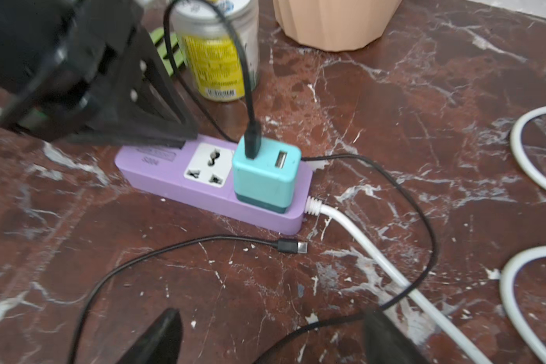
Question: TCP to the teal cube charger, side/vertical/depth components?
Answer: 0.5 cm left / 1.4 cm up / 7.6 cm forward

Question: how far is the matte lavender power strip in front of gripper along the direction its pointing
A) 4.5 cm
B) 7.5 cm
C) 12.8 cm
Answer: C

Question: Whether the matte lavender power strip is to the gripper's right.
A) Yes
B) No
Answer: B

